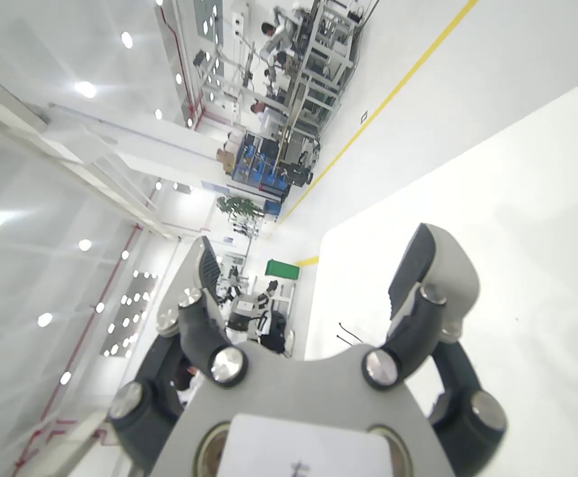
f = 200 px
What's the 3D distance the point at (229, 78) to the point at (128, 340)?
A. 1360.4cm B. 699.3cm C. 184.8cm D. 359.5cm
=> B
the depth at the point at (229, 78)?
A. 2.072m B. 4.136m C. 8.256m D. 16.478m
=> B
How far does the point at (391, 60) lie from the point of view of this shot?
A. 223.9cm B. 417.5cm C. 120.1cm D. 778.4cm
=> A
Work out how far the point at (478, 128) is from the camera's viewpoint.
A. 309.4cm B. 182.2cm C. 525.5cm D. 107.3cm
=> D
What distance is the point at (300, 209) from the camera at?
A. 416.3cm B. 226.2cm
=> A
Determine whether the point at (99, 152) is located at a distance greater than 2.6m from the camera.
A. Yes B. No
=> A
